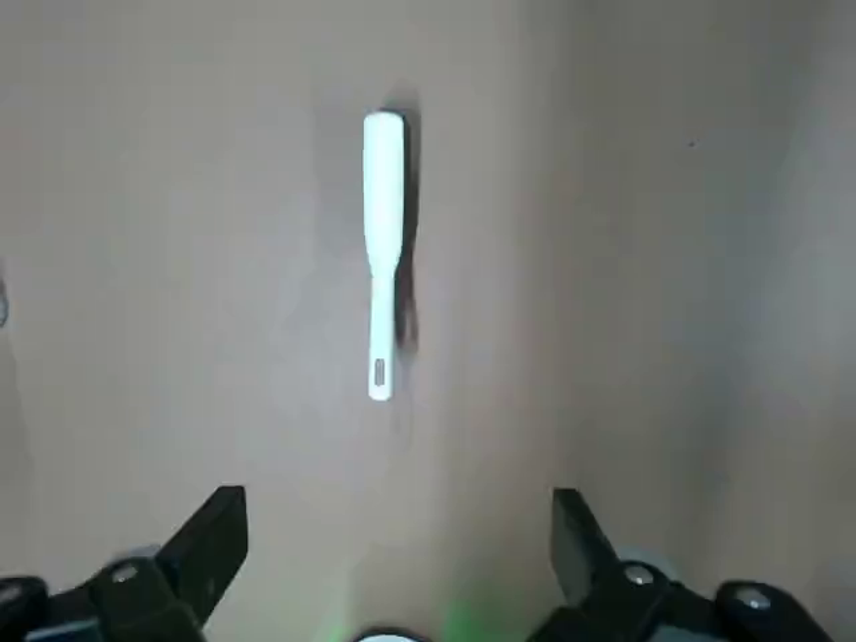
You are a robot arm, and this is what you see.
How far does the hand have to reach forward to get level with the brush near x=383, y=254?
371mm
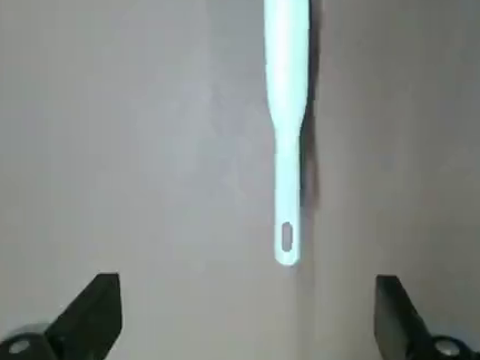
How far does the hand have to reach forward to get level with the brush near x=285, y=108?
257mm
